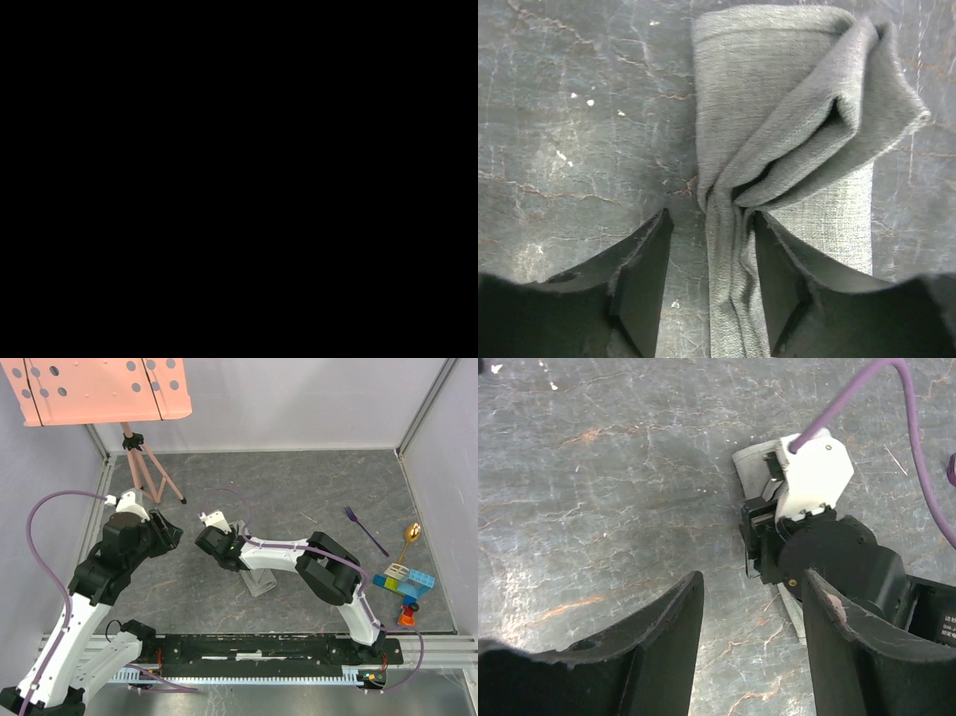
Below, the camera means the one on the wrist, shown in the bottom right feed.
Between the spot at (872, 591) and the spot at (524, 547), which is nearer the lens?
Answer:
The spot at (872, 591) is the nearer one.
what depth is the spot at (610, 587) at
Answer:
Its depth is about 0.362 meters.
Could you work out the distance between the spot at (872, 591) and the napkin near (751, 464)?
Answer:
roughly 0.262 meters
The napkin near (751, 464): less than 0.94 meters from camera?
Answer:
Yes.
What is the distance between the camera and the spot at (576, 436)?
Answer:
Roughly 0.364 meters.
How far would I have to move to get from the spot at (576, 436) to the spot at (700, 485) in a straight line?
Answer:
Around 0.137 meters.
For this image, is the spot at (700, 485) less than 0.7 meters away from the camera?
Answer:
Yes.
Please tell me whether the spot at (549, 407) or the spot at (726, 451) is farther from the camera.
Answer:
The spot at (726, 451), by depth.
